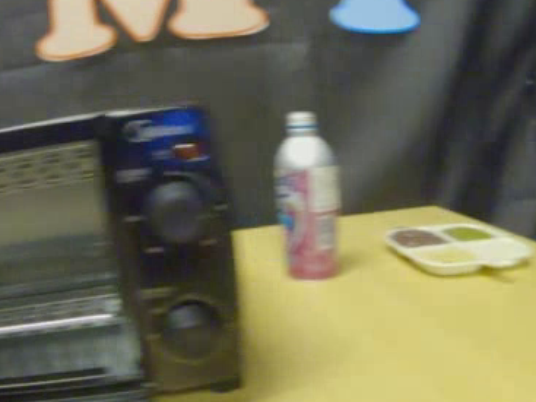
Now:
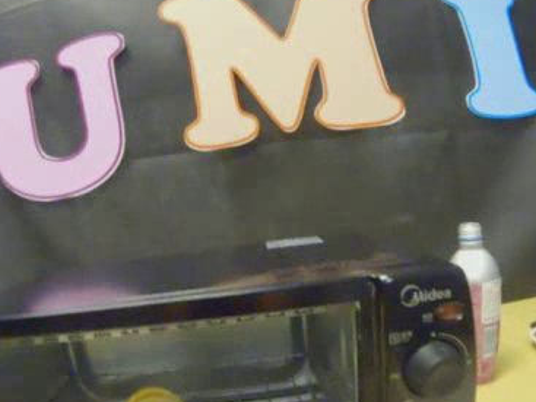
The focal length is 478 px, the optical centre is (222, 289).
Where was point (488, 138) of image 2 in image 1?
[355, 51]
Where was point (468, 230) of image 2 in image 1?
[297, 118]
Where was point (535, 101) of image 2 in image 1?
[409, 19]
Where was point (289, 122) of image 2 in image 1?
[144, 32]
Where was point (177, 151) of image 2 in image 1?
[34, 63]
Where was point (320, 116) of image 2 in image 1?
[176, 26]
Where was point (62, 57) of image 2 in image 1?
out of view
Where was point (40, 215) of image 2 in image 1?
out of view
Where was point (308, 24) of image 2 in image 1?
out of view
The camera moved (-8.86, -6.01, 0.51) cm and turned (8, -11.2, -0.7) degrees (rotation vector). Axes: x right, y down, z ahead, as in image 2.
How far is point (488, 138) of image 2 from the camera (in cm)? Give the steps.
Match in image 1: (355, 51)
Lens distortion: too large to triangulate
Depth ≈ 66.3 cm
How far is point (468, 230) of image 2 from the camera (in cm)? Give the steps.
Match in image 1: (297, 118)
Lens distortion: too large to triangulate
Depth ≈ 44.7 cm
